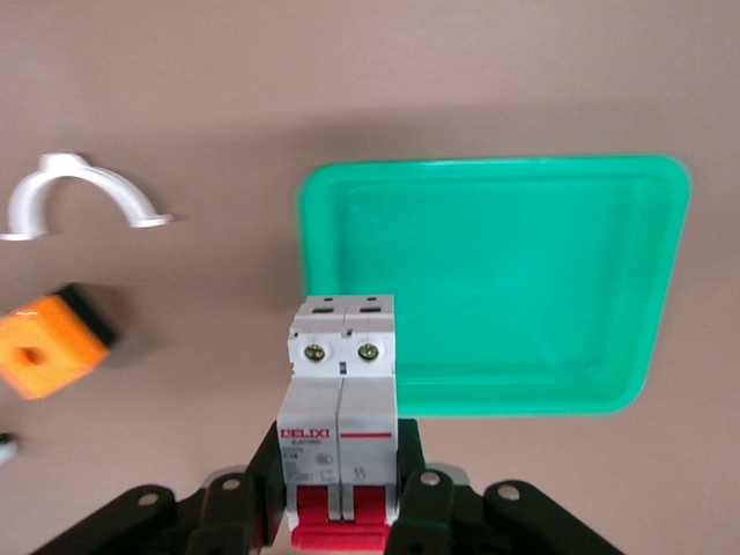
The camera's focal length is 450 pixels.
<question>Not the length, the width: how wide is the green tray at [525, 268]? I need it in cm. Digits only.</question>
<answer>33.9</answer>
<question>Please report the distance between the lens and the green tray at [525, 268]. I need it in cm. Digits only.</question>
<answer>43.5</answer>
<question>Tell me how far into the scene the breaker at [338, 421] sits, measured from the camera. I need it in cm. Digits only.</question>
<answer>13.3</answer>
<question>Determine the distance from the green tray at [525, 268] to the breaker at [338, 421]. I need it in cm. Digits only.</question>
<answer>34.6</answer>
